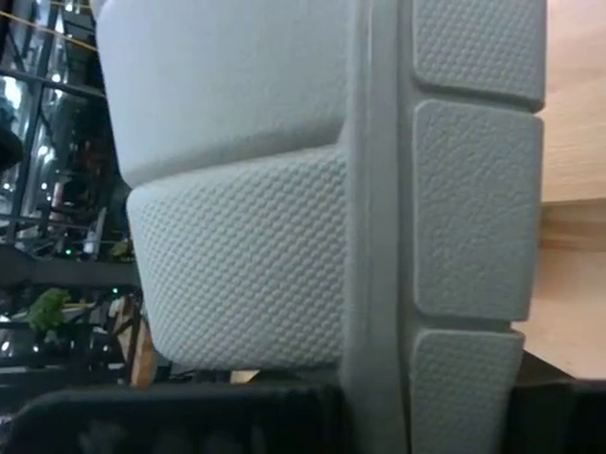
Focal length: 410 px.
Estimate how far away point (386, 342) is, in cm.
6.5
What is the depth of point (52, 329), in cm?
221.9
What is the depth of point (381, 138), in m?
0.06
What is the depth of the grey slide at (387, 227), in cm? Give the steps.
Actual size ≈ 7.0 cm
Opposite edges: (131, 227), (535, 227)
Size in pixels = 535 - 131 = 404 px
Depth = focal length × actual size / size in pixels = 410 × 7.0 / 404 = 7.1 cm
